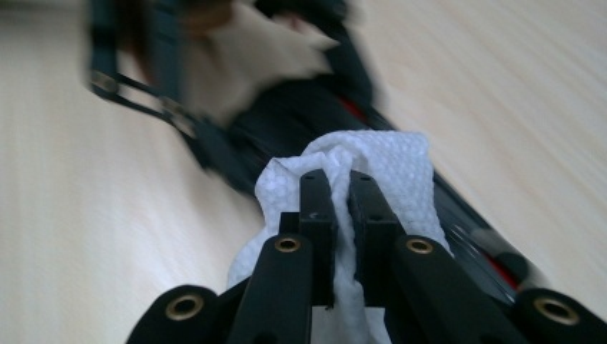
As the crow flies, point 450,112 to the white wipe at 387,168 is 0.119 m.
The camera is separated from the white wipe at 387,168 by 0.095 m.
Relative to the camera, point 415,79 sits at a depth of 0.201 m.
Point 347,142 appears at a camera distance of 0.096 m.
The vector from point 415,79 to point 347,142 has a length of 0.131 m.
